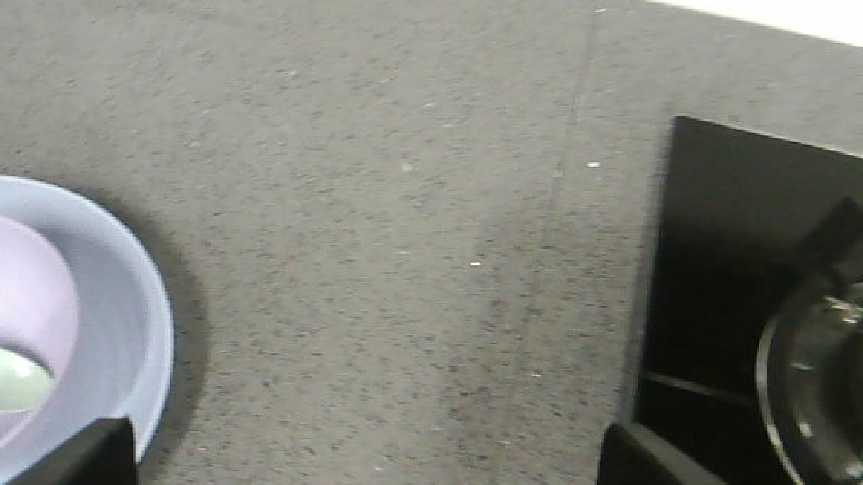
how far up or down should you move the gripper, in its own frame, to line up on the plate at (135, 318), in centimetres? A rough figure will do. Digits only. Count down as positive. 8
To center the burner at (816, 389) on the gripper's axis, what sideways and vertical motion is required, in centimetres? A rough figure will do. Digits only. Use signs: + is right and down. [22, 11]
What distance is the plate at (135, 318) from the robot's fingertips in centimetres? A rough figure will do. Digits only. 30
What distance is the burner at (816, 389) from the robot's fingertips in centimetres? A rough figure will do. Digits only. 35
